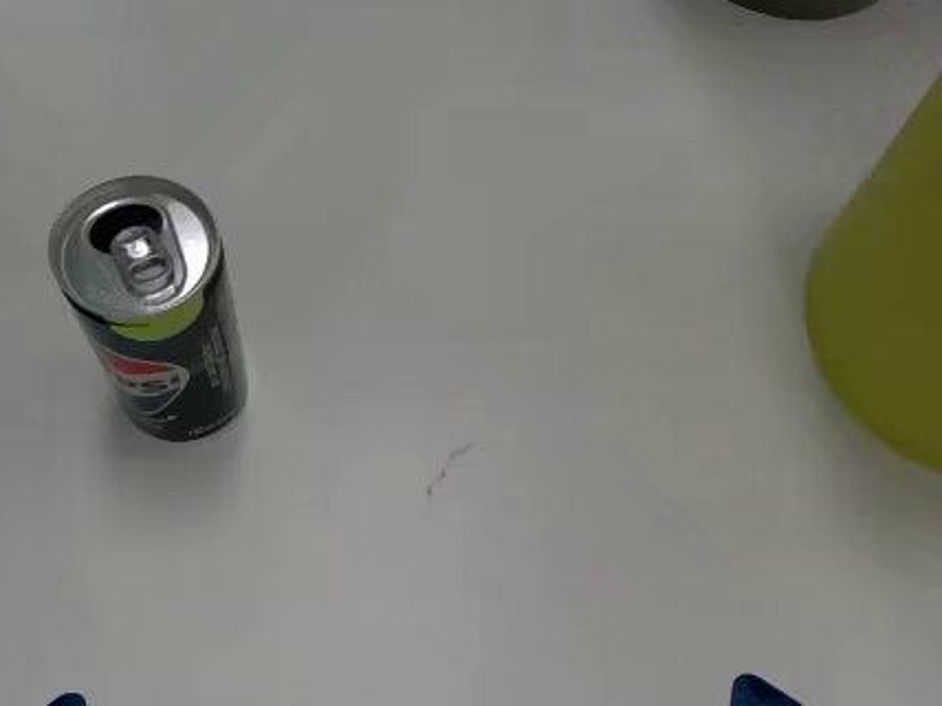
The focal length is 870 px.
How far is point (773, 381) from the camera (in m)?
0.39
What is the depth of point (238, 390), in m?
0.34
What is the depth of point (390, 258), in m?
0.39
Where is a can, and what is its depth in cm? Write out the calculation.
Pixel: (150, 287)
Endpoints: (90, 341), (226, 274)
Span in pixels = sqrt((226 - 90)^2 + (341 - 274)^2) = 152 px
Real span ≈ 4.9 cm
Distance from the camera = focal length * real span / span in pixels = 870 * 4.9 / 152 = 28.0 cm
